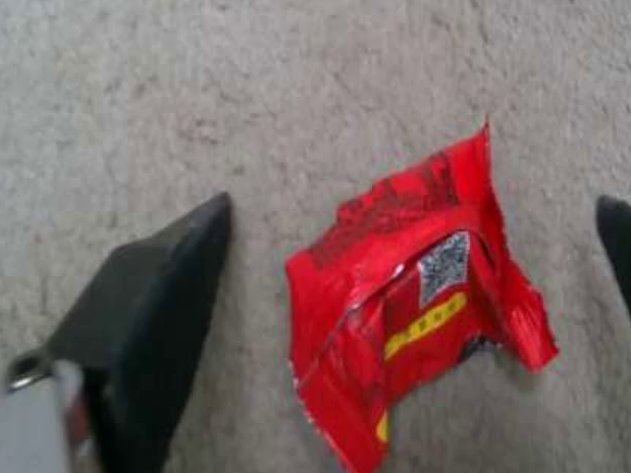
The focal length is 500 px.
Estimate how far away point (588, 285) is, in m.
0.144
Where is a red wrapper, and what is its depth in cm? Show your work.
Position in the image: (414, 281)
Edge pixels: (295, 382), (506, 244)
Span in the image = √((506 − 295)² + (382 − 244)²) = 252 px
Actual span ≈ 5.5 cm
Depth = focal length × actual span ÷ span in the image = 500 × 5.5 ÷ 252 = 10.9 cm
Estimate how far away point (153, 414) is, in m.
0.085
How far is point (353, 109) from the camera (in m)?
0.143
